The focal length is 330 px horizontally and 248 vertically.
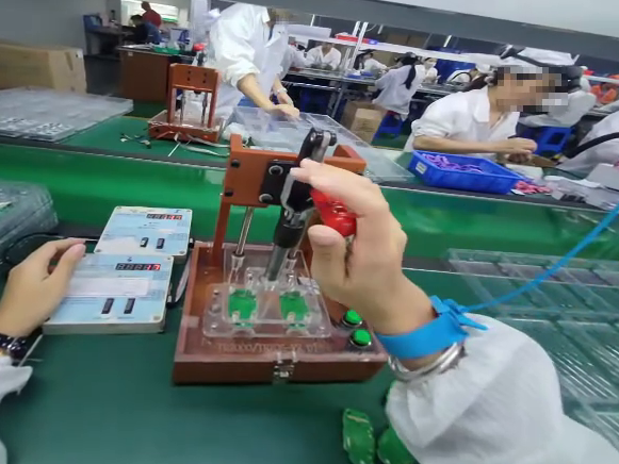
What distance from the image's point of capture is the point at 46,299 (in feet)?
1.073

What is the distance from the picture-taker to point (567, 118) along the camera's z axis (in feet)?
17.127

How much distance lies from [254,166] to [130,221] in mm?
300

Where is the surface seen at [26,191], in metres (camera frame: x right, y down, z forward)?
(-0.398, -0.071, 0.413)

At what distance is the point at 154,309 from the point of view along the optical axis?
14.84 inches

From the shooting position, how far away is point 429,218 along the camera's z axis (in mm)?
1587

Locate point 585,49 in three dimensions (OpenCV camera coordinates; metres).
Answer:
(0.481, -0.422, 0.569)

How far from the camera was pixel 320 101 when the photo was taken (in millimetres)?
4894

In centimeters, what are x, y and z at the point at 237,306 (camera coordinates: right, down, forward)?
(-7.5, 9.4, 35.7)

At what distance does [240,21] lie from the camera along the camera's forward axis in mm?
978

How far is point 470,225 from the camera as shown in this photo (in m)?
1.551

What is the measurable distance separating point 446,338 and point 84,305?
344 millimetres

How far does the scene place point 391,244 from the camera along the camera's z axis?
196mm

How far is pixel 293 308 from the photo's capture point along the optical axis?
37.4cm

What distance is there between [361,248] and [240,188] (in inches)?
5.96
